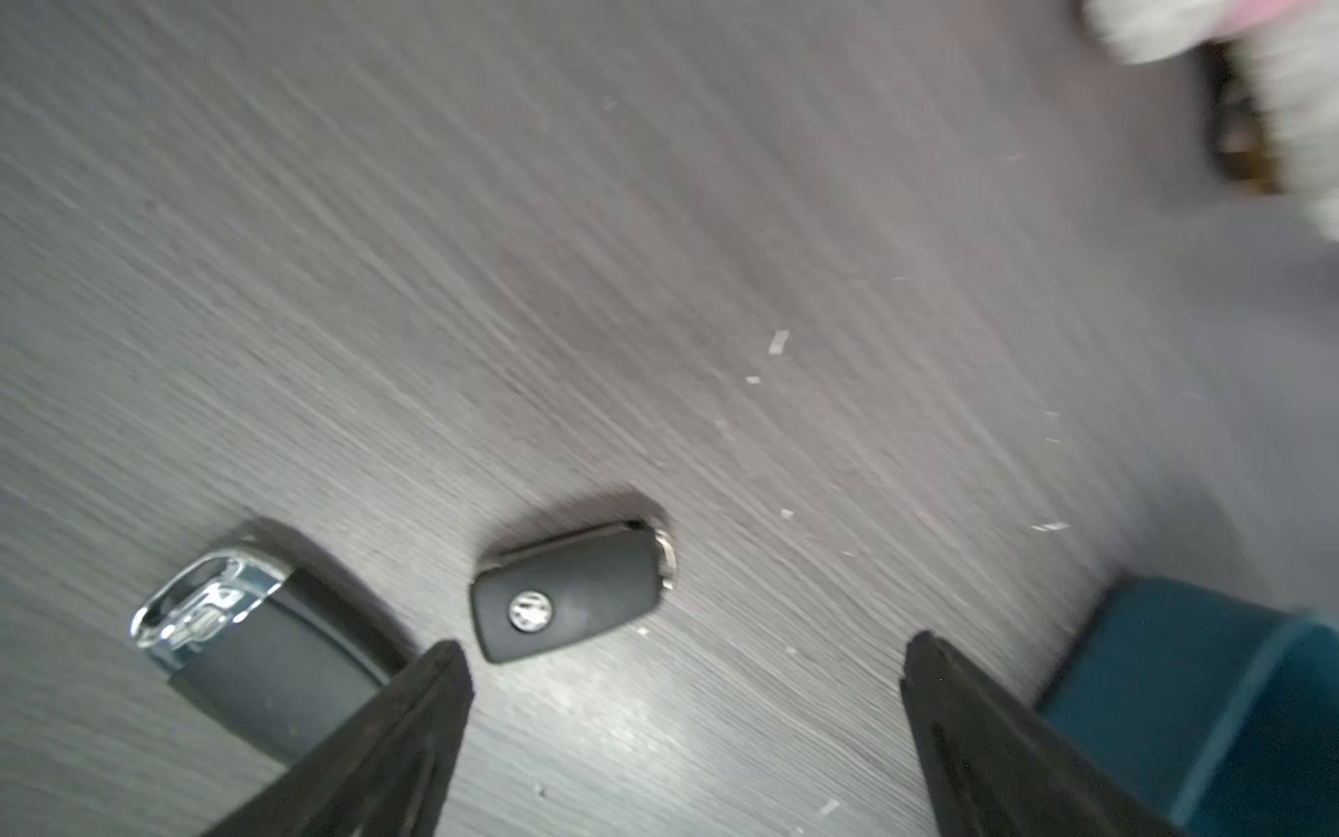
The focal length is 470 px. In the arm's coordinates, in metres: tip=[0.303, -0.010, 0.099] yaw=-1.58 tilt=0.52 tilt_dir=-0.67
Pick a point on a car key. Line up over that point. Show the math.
Car key: at (572, 591)
Spot straight below the gripper: (611, 550)
Error right in the picture ≈ -0.014 m
Error up in the picture ≈ -0.011 m
Picture right, in the arm's axes = (cos(yaw), sin(yaw)) = (cos(-1.58), sin(-1.58)) = (-0.009, -1.000)
Picture up, in the arm's axes = (-sin(yaw), cos(yaw)) = (1.000, -0.009)
Move = error right × picture right + error up × picture up = -0.014 × (-0.009, -1.000) + (-0.011) × (1.000, -0.009) = (-0.011, 0.014) m
New position = tip + move = (0.303, -0.010) + (-0.011, 0.014) = (0.292, 0.004) m
Distance to move = √((-0.011)² + 0.014²) = 0.018 m
Lined up before the move (within 0.02 m)? 0.018 < 0.02, so yes
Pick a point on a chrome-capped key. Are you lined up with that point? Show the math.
Chrome-capped key: at (239, 630)
Spot straight below the gripper: (611, 550)
Error right in the picture ≈ -0.106 m
Error up in the picture ≈ -0.011 m
Picture right, in the arm's axes = (cos(yaw), sin(yaw)) = (cos(-1.58), sin(-1.58)) = (-0.009, -1.000)
Picture up, in the arm's axes = (-sin(yaw), cos(yaw)) = (1.000, -0.009)
Move = error right × picture right + error up × picture up = -0.106 × (-0.009, -1.000) + (-0.011) × (1.000, -0.009) = (-0.010, 0.106) m
New position = tip + move = (0.303, -0.010) + (-0.010, 0.106) = (0.293, 0.096) m
Distance to move = √((-0.010)² + 0.106²) = 0.106 m
Lined up (within 0.02 m)? 0.106 ≥ 0.02, so no
